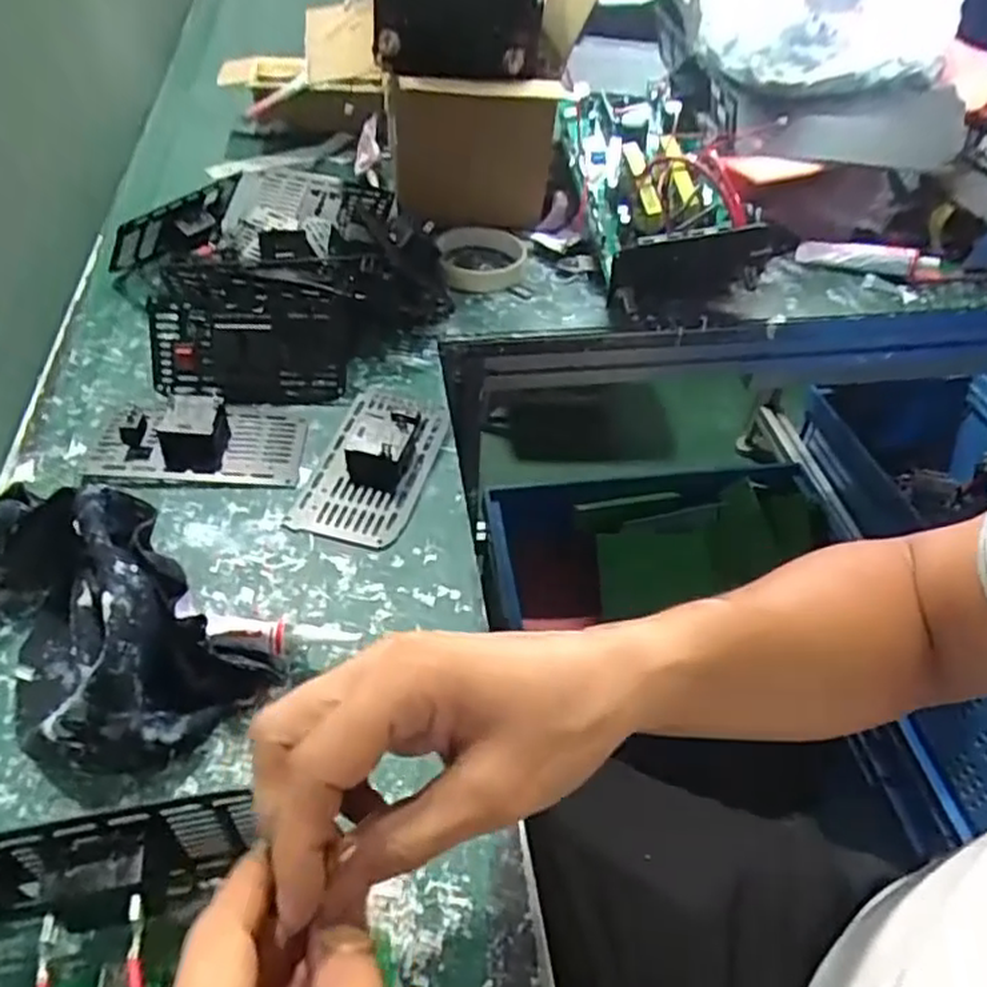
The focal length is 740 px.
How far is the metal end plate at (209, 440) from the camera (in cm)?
49.0
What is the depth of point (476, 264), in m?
0.66
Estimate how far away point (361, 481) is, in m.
0.47
